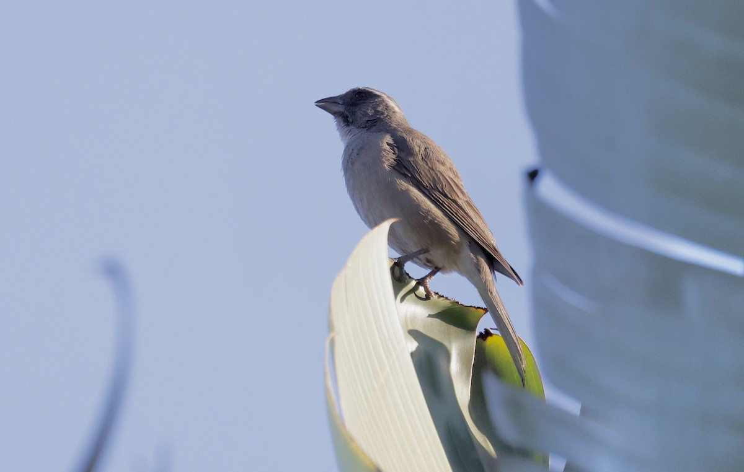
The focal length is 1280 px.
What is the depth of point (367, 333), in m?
0.264
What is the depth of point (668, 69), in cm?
24.8
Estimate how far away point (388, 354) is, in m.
0.267
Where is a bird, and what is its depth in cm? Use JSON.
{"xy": [417, 201], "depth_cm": 51.3}
